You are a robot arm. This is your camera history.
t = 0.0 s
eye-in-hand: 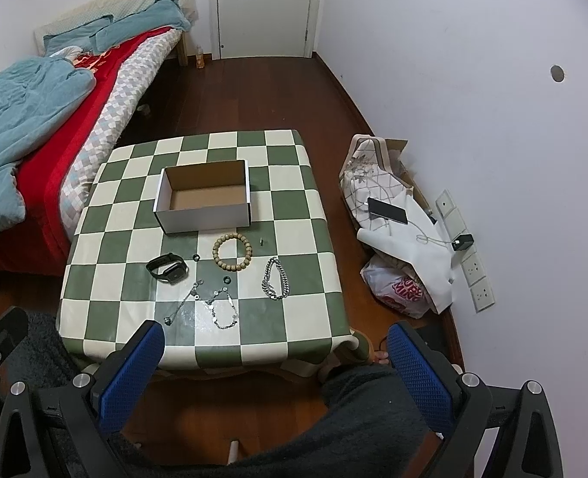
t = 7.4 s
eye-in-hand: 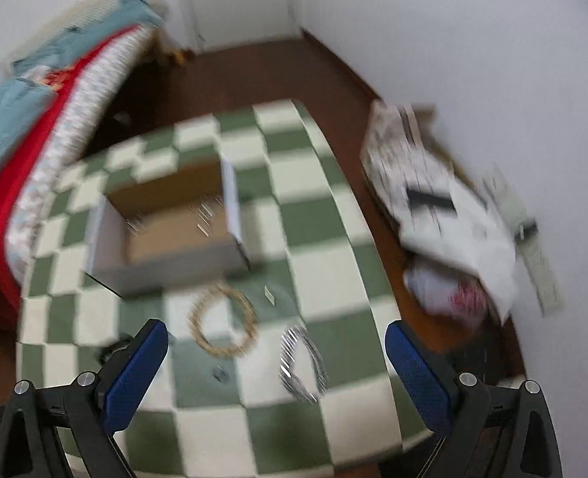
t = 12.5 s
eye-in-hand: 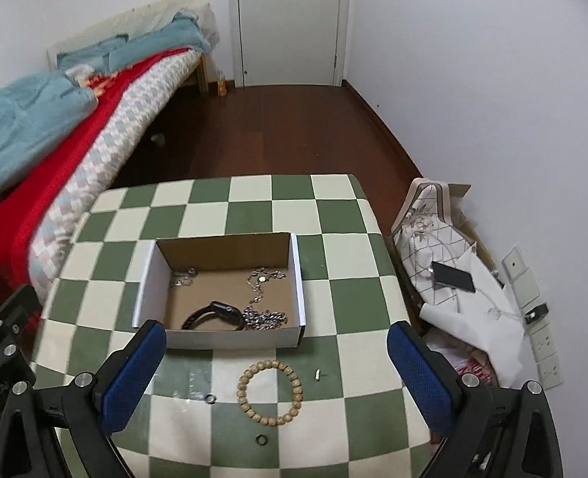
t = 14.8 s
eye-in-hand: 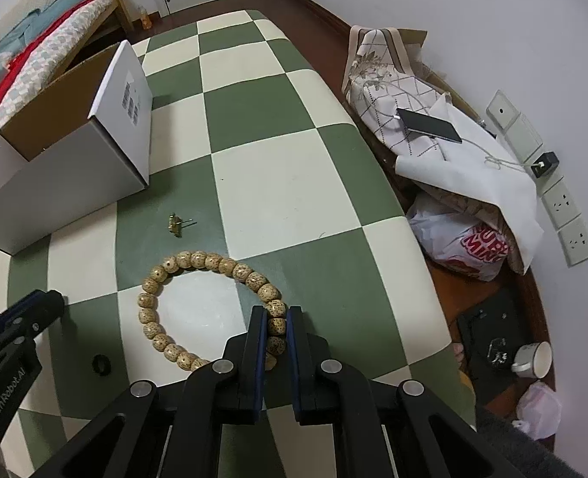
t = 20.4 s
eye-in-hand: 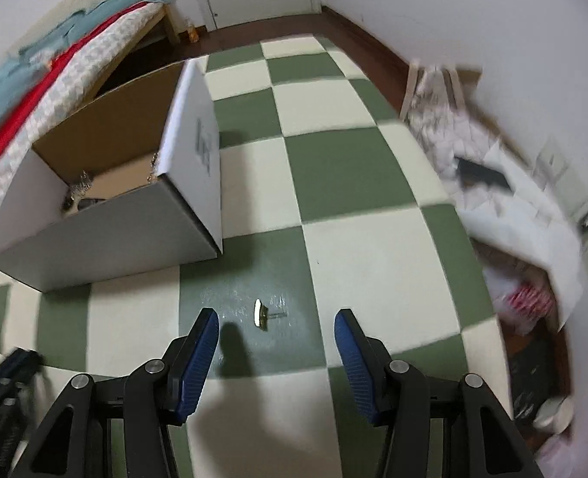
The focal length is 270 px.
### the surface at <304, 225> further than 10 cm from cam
Yes.

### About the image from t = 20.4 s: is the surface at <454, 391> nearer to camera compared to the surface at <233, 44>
Yes.

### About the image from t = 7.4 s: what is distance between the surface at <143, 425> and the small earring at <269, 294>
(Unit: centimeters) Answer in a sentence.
I get 21.4 cm.

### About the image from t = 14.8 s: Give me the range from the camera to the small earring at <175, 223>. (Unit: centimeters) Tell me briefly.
Somewhere near 14.4 cm.

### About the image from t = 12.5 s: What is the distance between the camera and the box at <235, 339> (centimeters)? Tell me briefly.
Close to 25.8 cm.

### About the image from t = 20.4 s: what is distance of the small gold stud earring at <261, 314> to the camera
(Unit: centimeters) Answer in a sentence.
That's 12.8 cm.

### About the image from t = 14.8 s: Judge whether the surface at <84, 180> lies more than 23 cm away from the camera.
No.

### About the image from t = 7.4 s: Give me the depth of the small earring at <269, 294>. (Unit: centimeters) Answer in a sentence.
The camera is 28.6 cm from the small earring at <269, 294>.

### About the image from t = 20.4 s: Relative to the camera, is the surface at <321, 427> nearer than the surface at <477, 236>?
Yes.

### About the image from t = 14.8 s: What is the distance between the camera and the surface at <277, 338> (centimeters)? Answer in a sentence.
It's roughly 12.0 cm from the lens.

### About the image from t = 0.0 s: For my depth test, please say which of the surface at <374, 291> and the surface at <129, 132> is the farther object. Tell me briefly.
The surface at <129, 132>.

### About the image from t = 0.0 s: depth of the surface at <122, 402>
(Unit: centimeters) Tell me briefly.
6.0 cm, roughly.

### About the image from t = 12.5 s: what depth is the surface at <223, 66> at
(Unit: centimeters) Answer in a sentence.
The depth is 182.9 cm.

